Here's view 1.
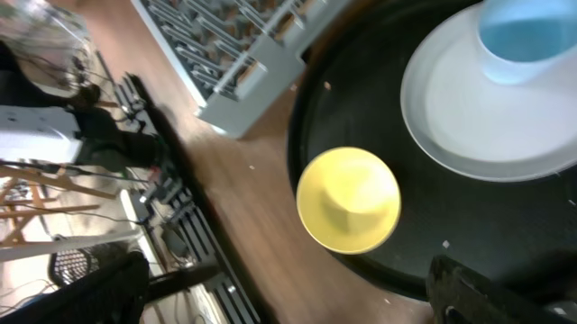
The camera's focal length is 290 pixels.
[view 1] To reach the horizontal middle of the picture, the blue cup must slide left.
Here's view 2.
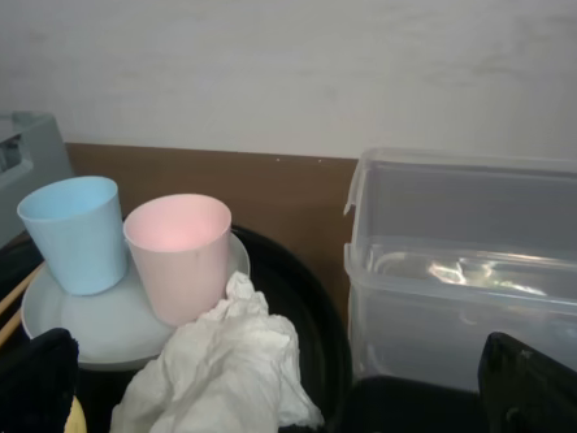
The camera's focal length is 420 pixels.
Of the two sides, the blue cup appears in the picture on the left.
